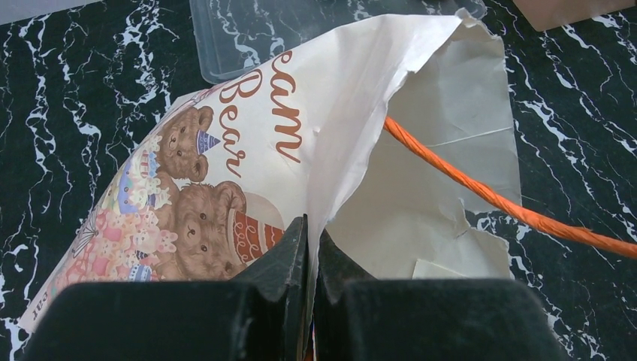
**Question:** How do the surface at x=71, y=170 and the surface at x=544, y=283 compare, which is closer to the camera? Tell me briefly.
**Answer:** The surface at x=544, y=283, I think.

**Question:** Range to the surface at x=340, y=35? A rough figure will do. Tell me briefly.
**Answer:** It's about 14 cm away.

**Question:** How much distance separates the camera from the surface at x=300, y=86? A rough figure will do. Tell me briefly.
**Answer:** Estimated at 15 cm.

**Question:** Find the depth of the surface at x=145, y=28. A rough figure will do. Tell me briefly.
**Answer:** 46 cm from the camera.

